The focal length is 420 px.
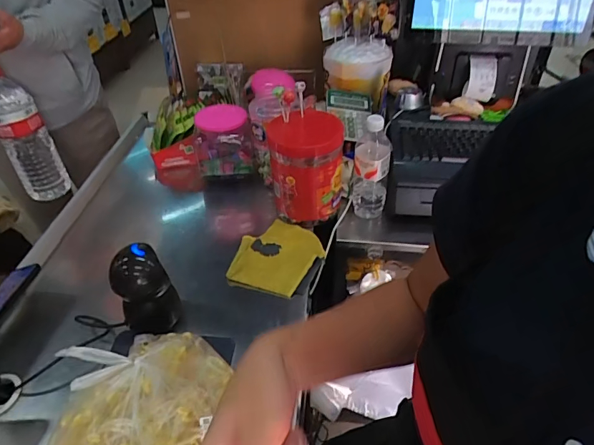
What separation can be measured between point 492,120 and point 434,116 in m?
0.14

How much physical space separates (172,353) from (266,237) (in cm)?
35.0

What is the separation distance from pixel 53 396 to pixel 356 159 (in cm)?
64.8

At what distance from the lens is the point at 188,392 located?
1.664 ft

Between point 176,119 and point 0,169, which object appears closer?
point 176,119

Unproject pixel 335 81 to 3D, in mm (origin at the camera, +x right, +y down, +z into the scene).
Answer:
(93, -343, 1034)

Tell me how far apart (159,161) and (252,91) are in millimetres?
295

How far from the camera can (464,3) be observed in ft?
2.88

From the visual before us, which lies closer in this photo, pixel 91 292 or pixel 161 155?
pixel 161 155

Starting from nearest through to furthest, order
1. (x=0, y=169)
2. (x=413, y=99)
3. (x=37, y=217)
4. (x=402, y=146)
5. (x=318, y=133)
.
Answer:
(x=318, y=133)
(x=402, y=146)
(x=413, y=99)
(x=0, y=169)
(x=37, y=217)

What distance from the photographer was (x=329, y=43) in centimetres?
103.1

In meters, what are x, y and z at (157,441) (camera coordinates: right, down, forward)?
(-0.155, 0.244, 0.471)

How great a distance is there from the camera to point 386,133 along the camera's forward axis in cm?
93.4

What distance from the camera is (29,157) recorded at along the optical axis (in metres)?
1.05

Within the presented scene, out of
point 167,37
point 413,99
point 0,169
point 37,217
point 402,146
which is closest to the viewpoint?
point 402,146

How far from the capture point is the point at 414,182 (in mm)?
852

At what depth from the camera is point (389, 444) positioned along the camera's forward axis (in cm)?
39.7

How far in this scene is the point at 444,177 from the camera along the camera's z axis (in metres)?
0.86

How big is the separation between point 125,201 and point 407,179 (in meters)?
0.87

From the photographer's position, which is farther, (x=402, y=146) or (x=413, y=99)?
(x=413, y=99)

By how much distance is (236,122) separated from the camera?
102.8 centimetres

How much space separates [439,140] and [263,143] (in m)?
0.38

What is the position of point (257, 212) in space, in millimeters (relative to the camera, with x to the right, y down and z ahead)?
(-98, -26, 1049)
